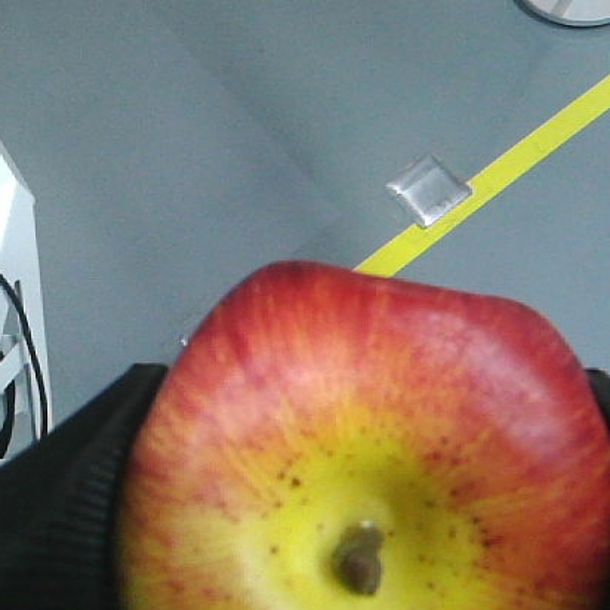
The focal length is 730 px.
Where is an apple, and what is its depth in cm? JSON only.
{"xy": [362, 444], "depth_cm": 9.5}
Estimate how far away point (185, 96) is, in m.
1.486
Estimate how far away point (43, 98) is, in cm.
152.4
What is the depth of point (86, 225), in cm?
135.5
